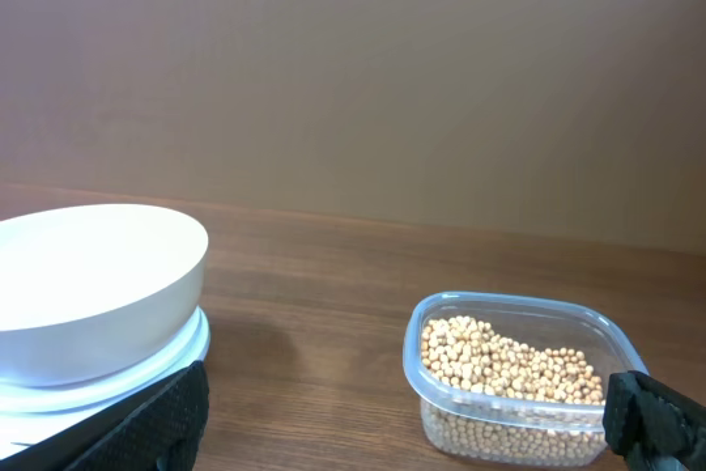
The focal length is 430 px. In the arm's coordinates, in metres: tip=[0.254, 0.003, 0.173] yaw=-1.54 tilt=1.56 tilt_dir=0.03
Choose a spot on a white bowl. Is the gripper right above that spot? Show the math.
White bowl: at (102, 261)
Going straight down, the gripper lands: below the picture
Offset right in the picture ≈ -0.255 m
Offset up in the picture ≈ 0.237 m
Picture right, in the arm's axes = (cos(yaw), sin(yaw)) = (cos(-1.54), sin(-1.54)) = (0.031, -1.000)
Picture up, in the arm's axes = (-sin(yaw), cos(yaw)) = (1.000, 0.031)
Move = offset right * picture right + offset up * picture up = -0.255 * (0.031, -1.000) + 0.237 * (1.000, 0.031) = (0.229, 0.262) m
New position = tip + move = (0.254, 0.003) + (0.229, 0.262) = (0.483, 0.265) m
Length of the move = sqrt(0.229^2 + 0.262^2) = 0.348 m
Lined up (within 0.02 m)? 0.348 >= 0.02, so no
